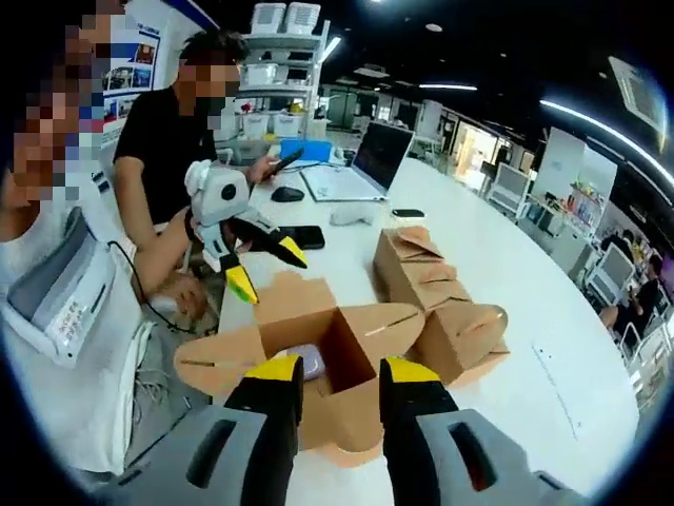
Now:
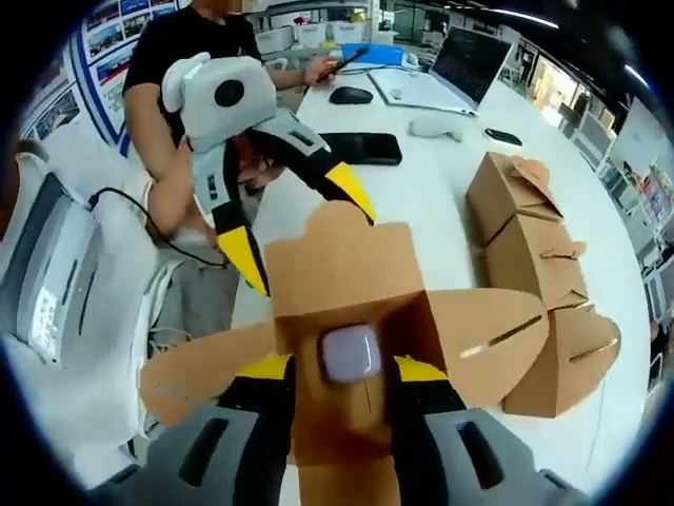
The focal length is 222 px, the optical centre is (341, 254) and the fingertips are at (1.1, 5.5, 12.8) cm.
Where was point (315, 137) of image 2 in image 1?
[271, 223]
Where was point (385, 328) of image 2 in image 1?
[322, 345]
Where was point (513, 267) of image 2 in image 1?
[402, 296]
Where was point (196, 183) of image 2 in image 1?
[205, 243]
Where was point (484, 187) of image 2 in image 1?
[382, 253]
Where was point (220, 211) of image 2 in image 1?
[225, 258]
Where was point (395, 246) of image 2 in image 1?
[318, 286]
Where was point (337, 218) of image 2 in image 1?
[287, 274]
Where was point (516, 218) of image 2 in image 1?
[400, 266]
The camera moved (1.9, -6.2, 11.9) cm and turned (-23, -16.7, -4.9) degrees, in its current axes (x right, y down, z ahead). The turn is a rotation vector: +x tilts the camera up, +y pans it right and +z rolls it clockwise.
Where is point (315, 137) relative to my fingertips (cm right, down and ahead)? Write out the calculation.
Match in image 1: (271, 223)
Lens distortion: small
Without the rotation = (271, 223) rotated by (23, 16.7, 4.9) degrees = (341, 121)
Shift in x = 341 - 315 = 26 px
Pixels from centre = 341 - 341 = 0 px
Depth = (focal length · move right - pixels from centre · move ahead) / shift = (222 · 1.9 - 0 · 11.9) / 26 = (421.8 - 0) / 26 = 421.8 / 26 = 16.2 cm
Right of the camera ≈ -2.1 cm
Down from the camera ≈ -9.5 cm
From the fingertips = (right, down, depth) - fingertips = (-2.1, -9.5, 16.2) - (1.1, 5.5, 12.8) = (-3.2, -15.0, 3.4) cm
Between the fingers? no
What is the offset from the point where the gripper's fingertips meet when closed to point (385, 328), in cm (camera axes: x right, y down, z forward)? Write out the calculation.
Match in image 1: (322, 345)
Lens distortion: small
Without the rotation = (322, 345) rotated by (23, 16.7, 4.9) degrees = (384, 252)
Shift in y = 252 - 328 = -76 px
Pixels from centre = 252 - 254 = -2 px
Depth = (focal length · move down - pixels from centre · move ahead) / shift = (222 · (-6.2) - (-2) · 11.9) / (-76) = (-1376.4 - (-23.8)) / (-76) = -1352.6 / (-76) = 17.8 cm
Right of the camera ≈ 3.8 cm
Down from the camera ≈ 6.3 cm
From the fingertips = (right, down, depth) - fingertips = (3.8, 6.3, 17.8) - (1.1, 5.5, 12.8) = (2.7, 0.8, 5.0) cm
Between the fingers? no
